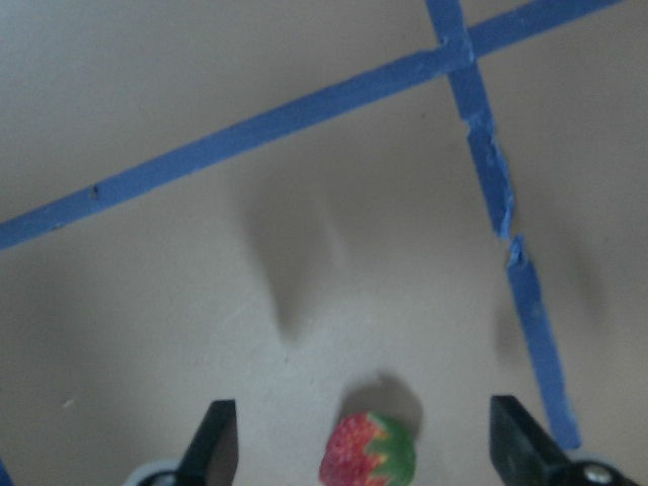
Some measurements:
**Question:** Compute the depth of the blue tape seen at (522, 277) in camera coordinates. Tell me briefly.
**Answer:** Roughly 16.3 centimetres.

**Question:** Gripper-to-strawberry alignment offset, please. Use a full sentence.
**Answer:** The offset is 0.3 centimetres to the right and 1.2 centimetres down.

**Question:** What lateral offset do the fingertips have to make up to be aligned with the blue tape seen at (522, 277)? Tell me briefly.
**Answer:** Probably 5.6 centimetres to the right.

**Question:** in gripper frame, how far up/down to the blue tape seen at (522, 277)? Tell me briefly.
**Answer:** Move 4.6 centimetres up.

